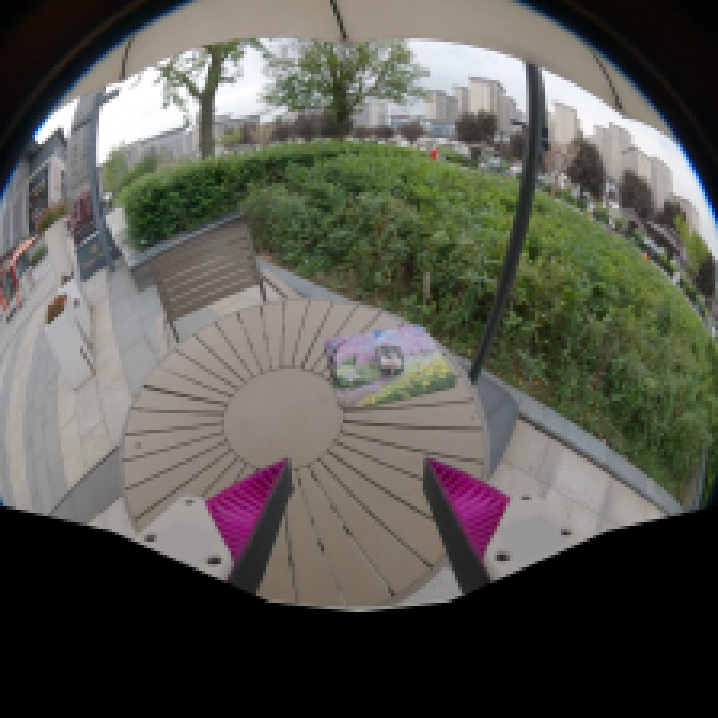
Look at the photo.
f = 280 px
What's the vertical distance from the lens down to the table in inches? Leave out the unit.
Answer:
18.7
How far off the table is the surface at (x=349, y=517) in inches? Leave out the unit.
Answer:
0.0
